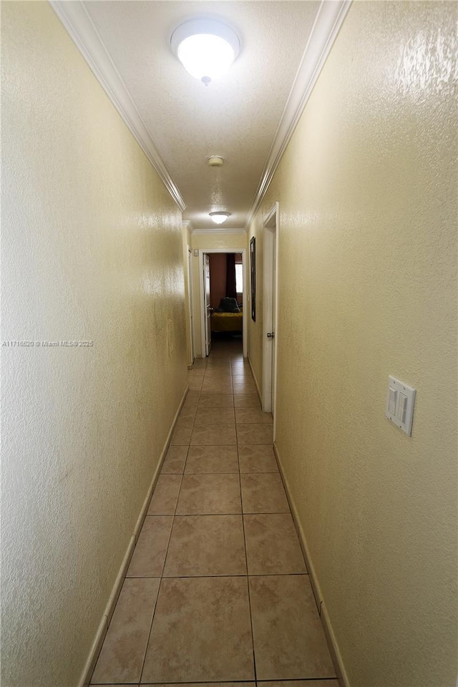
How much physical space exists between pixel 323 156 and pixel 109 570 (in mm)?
2019

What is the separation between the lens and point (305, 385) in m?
1.60

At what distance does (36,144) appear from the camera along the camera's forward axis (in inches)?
34.0

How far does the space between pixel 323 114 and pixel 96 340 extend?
4.31 feet

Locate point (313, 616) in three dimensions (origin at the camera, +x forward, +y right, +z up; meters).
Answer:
(1.36, 0.38, -1.22)

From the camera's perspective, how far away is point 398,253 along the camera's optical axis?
0.72 m

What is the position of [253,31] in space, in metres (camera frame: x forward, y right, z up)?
(1.13, 0.09, 1.16)

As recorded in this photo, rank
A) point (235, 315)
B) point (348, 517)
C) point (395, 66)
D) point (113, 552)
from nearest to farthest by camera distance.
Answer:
point (395, 66) → point (348, 517) → point (113, 552) → point (235, 315)

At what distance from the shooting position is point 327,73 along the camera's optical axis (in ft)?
3.85

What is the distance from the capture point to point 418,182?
638 millimetres

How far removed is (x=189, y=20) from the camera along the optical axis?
1074mm

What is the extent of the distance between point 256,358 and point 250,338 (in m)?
0.90

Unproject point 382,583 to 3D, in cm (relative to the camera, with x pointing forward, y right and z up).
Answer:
(82, 42, -65)

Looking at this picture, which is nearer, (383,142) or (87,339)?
(383,142)

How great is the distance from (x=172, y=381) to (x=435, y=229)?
105 inches

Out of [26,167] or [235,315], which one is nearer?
[26,167]

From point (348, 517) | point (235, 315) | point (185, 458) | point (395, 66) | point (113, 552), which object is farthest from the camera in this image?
point (235, 315)

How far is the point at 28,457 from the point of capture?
0.82 metres

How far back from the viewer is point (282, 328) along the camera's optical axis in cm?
222

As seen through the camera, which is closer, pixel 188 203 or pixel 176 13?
pixel 176 13

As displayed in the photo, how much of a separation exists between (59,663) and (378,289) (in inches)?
59.3

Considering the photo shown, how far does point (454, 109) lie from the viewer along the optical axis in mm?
529

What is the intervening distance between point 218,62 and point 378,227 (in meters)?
0.98
